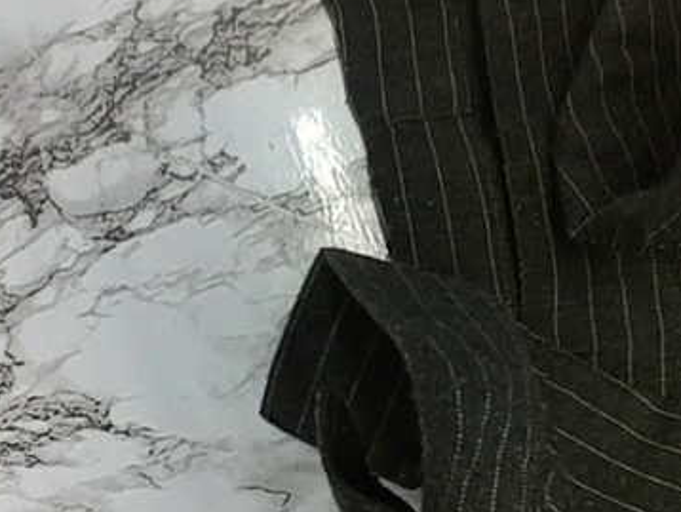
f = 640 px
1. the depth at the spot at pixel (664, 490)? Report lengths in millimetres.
about 171 mm
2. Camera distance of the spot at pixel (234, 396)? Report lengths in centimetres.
about 19.3 cm
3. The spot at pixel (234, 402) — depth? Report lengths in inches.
about 7.6 in
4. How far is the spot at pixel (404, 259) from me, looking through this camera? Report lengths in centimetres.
about 19.3 cm
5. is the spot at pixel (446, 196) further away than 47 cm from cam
no
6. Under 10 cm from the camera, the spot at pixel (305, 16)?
no
